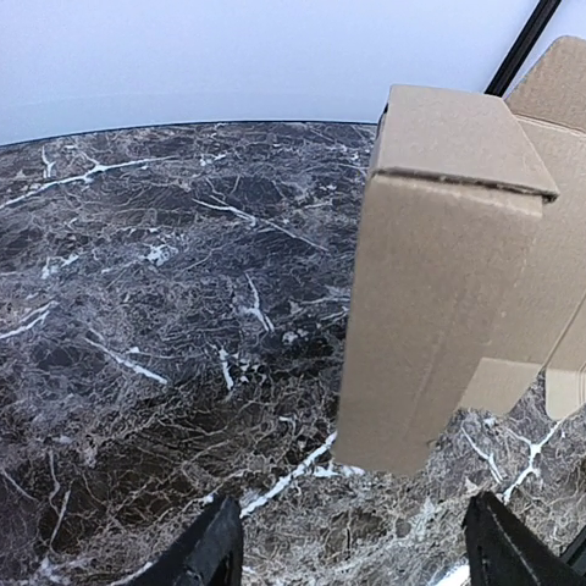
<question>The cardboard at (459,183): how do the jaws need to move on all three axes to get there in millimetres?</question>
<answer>The gripper-frame move from the fingertips to the cardboard at (459,183) is 26 millimetres right, 71 millimetres up and 45 millimetres forward.</answer>
